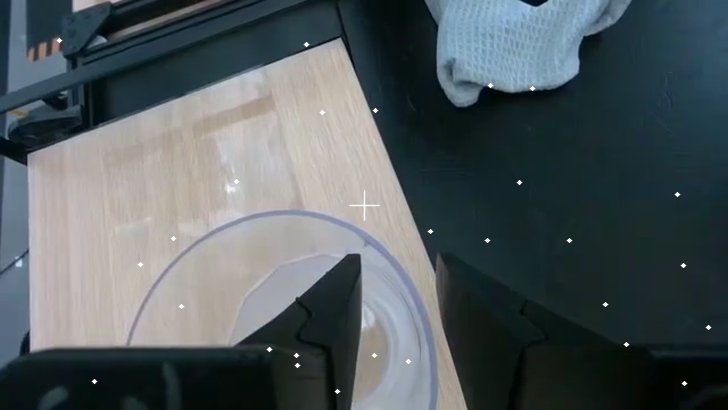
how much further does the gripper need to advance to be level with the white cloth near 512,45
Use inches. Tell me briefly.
It's 10.1 inches.
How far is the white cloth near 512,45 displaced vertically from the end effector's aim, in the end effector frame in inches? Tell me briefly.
Jog 3.1 inches up.
